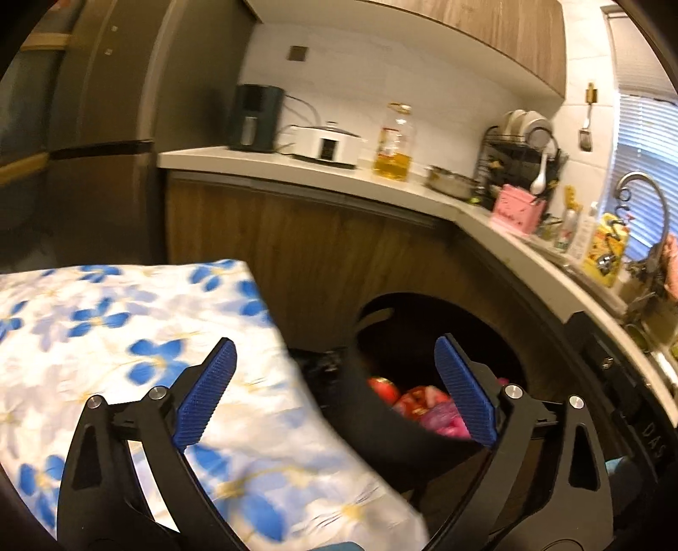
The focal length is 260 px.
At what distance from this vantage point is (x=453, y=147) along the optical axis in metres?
1.125

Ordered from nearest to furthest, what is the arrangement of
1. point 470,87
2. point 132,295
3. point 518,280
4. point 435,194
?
1. point 132,295
2. point 518,280
3. point 435,194
4. point 470,87

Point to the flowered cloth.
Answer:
(106, 331)

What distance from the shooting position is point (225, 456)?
16.1 centimetres

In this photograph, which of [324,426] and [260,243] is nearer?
[324,426]

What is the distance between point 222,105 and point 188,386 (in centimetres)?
125.0

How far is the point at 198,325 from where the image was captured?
11.86 inches

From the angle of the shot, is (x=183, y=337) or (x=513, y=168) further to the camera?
(x=513, y=168)

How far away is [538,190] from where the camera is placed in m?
0.756

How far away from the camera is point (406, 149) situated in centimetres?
96.2

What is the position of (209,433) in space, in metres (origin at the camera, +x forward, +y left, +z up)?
(0.175, 0.112, -0.145)

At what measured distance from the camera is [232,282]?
0.396 meters

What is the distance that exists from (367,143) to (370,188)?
0.575 metres

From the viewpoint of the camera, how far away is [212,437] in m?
0.172

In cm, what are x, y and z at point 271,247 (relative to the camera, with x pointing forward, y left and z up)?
(79.8, 20.5, 7.2)

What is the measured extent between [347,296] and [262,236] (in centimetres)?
35.1

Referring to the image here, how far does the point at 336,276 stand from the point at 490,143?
107.2 cm

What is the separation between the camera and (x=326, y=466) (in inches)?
7.14
